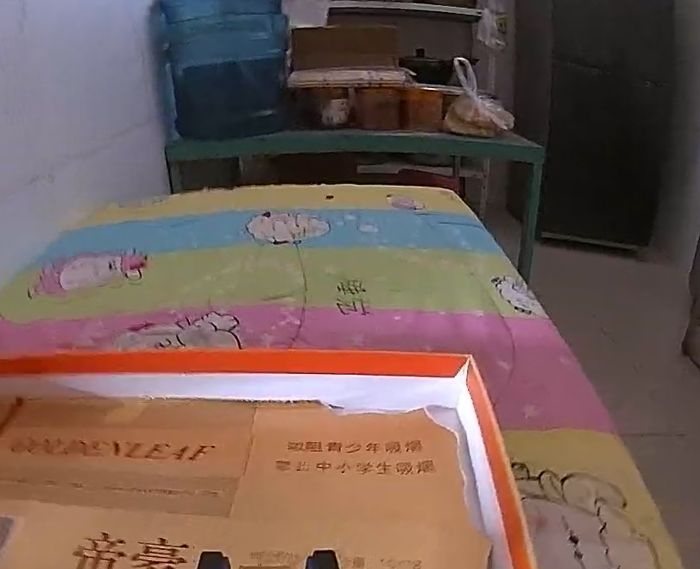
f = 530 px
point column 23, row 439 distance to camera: 24.2cm
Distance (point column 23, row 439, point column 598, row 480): 30.7cm
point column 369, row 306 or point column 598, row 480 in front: point column 598, row 480
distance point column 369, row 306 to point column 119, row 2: 80.2cm
